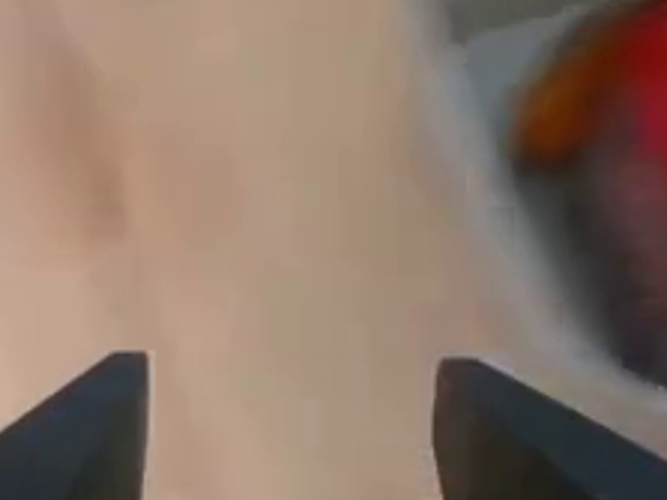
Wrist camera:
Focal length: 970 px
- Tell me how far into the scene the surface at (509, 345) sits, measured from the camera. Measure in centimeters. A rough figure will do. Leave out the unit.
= 25
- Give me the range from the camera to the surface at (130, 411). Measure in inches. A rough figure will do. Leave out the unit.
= 3
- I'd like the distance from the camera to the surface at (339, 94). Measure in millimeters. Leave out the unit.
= 287
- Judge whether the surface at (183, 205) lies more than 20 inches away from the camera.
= Nope.
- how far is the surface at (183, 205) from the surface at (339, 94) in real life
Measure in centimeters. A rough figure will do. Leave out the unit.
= 6
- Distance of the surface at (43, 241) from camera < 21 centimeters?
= Nope.
